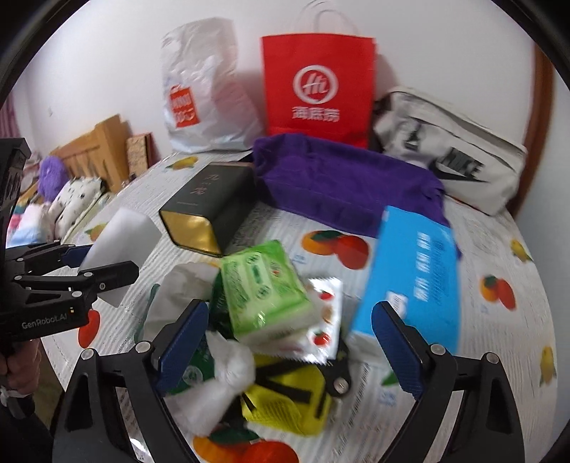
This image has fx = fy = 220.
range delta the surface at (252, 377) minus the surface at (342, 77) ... -205 mm
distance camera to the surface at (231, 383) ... 117 mm
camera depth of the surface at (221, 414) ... 114 mm
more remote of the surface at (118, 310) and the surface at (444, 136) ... the surface at (444, 136)
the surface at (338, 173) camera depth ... 379 mm
